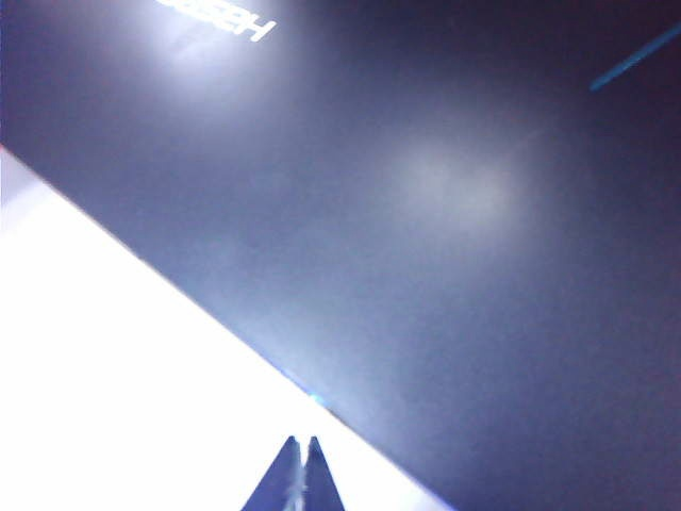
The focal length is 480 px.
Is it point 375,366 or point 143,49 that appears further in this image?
point 143,49

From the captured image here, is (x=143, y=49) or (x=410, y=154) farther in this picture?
(x=143, y=49)

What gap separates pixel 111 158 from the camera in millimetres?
137

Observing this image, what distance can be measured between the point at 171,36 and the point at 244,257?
0.089m

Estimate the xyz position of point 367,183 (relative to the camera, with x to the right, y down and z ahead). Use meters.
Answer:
(0.005, -0.017, 0.118)

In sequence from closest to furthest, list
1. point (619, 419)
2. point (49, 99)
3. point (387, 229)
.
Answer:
point (619, 419), point (387, 229), point (49, 99)

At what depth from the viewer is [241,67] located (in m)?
0.146

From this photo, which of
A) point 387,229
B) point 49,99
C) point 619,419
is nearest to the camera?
point 619,419

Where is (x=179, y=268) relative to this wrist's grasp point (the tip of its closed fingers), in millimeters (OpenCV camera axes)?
(-31, -34, 21)

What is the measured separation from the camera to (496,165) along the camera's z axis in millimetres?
115

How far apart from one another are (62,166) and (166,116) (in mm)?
33

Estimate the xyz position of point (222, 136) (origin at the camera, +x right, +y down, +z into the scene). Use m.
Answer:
(-0.034, -0.032, 0.133)

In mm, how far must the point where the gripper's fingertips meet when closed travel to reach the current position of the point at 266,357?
19

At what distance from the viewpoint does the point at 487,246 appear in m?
0.106

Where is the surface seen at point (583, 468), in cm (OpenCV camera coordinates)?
(4.0, 3.6, 8.2)

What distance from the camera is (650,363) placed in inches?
3.51

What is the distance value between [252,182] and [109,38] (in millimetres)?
87

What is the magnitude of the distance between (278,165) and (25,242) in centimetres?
11.7

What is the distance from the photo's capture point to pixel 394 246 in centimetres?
11.0

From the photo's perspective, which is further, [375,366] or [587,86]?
[587,86]

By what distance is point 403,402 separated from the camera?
3.68 inches

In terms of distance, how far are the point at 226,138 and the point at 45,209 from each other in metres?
0.100

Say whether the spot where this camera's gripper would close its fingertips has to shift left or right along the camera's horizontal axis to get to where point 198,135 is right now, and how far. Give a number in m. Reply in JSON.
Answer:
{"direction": "left", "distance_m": 0.032}

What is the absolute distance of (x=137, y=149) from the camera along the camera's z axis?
13.7 cm

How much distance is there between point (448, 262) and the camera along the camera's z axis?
0.106 meters
